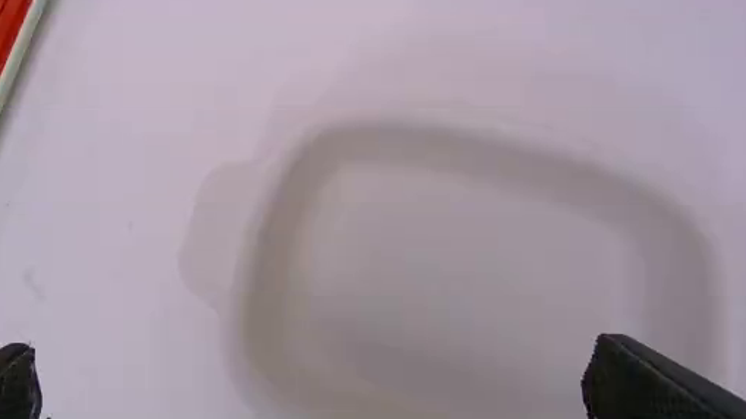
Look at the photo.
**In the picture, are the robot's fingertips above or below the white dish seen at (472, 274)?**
below

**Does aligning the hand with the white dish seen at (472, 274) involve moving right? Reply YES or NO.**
YES

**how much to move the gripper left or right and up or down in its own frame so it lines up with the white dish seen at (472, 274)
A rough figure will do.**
right by 7 cm, then down by 9 cm

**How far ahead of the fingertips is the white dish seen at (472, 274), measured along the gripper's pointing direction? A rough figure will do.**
about 15 cm

